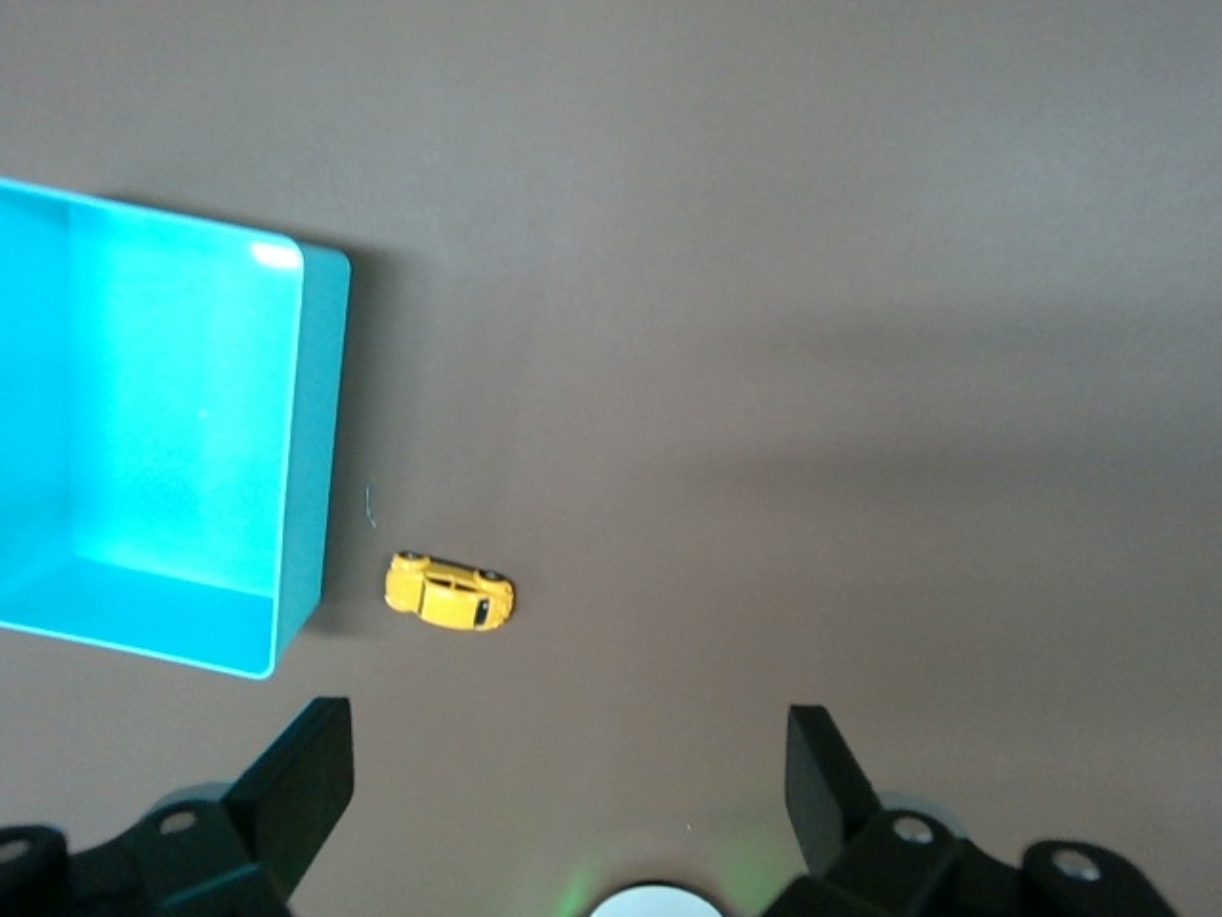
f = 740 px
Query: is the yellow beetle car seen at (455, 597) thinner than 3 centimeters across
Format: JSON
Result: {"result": false}
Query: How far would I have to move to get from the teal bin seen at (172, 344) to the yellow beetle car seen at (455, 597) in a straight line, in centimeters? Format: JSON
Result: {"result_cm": 30.3}
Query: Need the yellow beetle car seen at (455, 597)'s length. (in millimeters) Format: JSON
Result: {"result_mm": 106}
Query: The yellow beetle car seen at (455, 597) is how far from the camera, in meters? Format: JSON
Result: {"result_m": 0.594}
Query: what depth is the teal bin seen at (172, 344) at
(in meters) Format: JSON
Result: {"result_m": 0.587}
